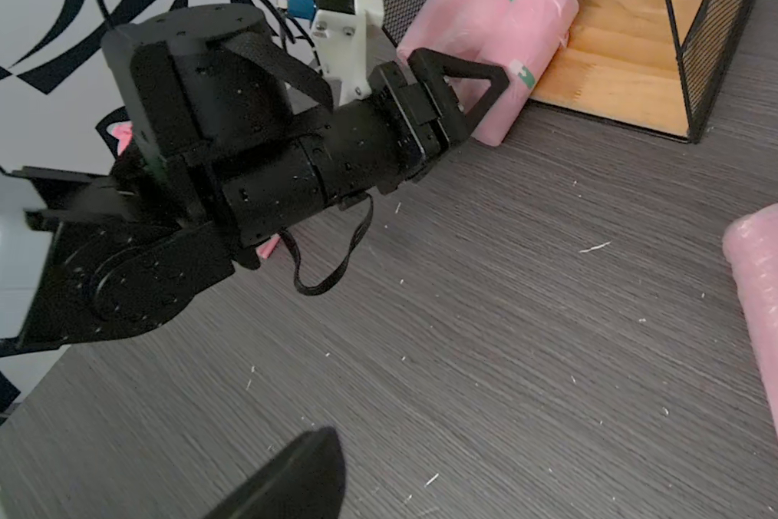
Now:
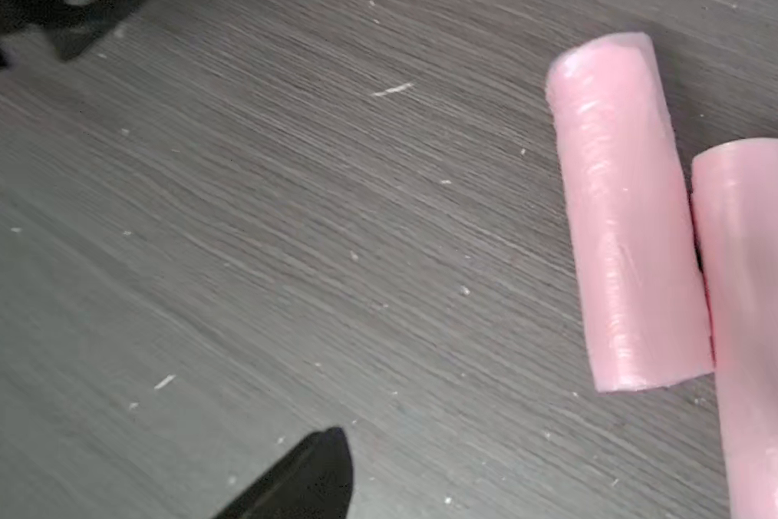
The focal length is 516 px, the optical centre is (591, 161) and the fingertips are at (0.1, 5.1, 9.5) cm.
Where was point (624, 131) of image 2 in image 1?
out of view
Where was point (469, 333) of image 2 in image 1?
[672, 449]
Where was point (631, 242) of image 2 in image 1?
out of view
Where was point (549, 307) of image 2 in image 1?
[739, 428]
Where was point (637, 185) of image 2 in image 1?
out of view
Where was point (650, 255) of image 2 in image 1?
out of view
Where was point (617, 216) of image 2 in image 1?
out of view
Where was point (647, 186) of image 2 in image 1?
out of view
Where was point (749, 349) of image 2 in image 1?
out of view
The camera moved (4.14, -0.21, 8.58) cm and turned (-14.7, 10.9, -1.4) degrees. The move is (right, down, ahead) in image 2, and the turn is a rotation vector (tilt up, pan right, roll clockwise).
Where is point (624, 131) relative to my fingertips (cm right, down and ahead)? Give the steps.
Same point in image 1: out of view, so can't triangulate
Depth by eye ~ 21.7 cm
Right of the camera = (x - centre x) * depth / focal length = (624 - 591) * 21.7 / 516 = 1.4 cm
Down from the camera = (y - centre y) * depth / focal length = (131 - 161) * 21.7 / 516 = -1.3 cm
Offset = (right, down, depth) - fingertips = (1.4, -1.3, 21.7) - (0.1, 5.1, 9.5) = (1.3, -6.4, 12.2) cm
Between the fingers? no
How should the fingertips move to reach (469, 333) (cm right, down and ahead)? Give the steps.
Same point in image 1: (672, 449)
Lens distortion: small
With the camera's turn undone = (672, 449) rotated by (14.7, -10.9, 1.4) degrees = (565, 293)
Shift in x = 565 - 469 = 96 px
Pixels from centre = 565 - 591 = -26 px
Depth = (focal length * move right - pixels from centre * move ahead) / shift = (516 * 4.14 - (-26) * 8.58) / 96 = (2136.24 - (-223.08)) / 96 = 2359.32 / 96 = 24.6 cm
Right of the camera ~ -5.8 cm
Down from the camera ~ 7.6 cm
Offset = (right, down, depth) - fingertips = (-5.8, 7.6, 24.6) - (0.1, 5.1, 9.5) = (-5.9, 2.5, 15.1) cm
Between the fingers? no
